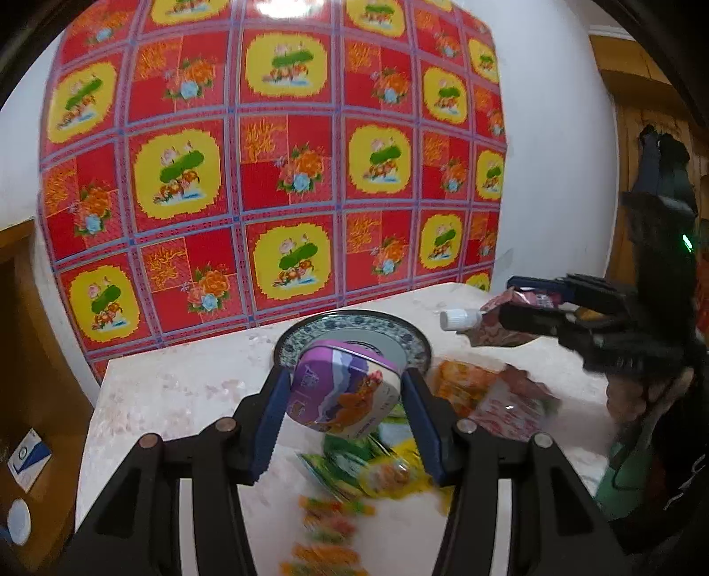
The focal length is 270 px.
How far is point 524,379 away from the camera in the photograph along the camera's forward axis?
0.188m

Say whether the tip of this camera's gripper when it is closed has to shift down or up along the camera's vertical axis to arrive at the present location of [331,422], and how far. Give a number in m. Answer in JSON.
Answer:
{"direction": "down", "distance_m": 0.021}

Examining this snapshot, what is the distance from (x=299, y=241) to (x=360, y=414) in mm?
306

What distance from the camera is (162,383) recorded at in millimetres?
256

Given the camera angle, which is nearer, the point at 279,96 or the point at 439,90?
the point at 279,96

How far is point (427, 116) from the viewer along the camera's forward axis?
374 mm

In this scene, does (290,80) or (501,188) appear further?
(501,188)

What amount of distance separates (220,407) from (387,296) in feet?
1.138

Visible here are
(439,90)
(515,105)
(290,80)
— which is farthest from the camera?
(515,105)

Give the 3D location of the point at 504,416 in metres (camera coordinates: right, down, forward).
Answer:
(0.126, 0.089, 0.171)

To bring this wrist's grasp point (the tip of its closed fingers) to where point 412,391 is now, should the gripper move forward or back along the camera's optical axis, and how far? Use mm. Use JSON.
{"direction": "back", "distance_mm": 30}

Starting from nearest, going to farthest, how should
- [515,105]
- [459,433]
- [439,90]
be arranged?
[459,433] < [439,90] < [515,105]

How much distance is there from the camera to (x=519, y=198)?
56.9cm

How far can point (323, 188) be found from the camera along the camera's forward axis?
360 millimetres

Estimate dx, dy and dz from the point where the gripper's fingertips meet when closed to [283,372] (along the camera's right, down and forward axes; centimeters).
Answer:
(-2.5, -0.5, -2.2)

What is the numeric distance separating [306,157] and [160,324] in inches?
12.33

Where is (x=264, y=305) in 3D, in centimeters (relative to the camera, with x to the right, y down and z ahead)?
(-11.8, 0.5, 39.2)

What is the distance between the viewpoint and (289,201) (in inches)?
13.65

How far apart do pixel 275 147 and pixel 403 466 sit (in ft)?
1.218

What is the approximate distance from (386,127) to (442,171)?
142 mm

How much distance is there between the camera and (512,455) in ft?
0.206

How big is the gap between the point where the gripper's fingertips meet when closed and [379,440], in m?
0.085

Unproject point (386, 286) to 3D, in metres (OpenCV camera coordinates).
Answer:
(0.076, -0.028, 0.482)

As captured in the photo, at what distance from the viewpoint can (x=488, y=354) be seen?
0.988 ft

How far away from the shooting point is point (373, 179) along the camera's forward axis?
38.6 cm

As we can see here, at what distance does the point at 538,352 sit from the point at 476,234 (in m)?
0.337

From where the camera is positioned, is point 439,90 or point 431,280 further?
point 431,280
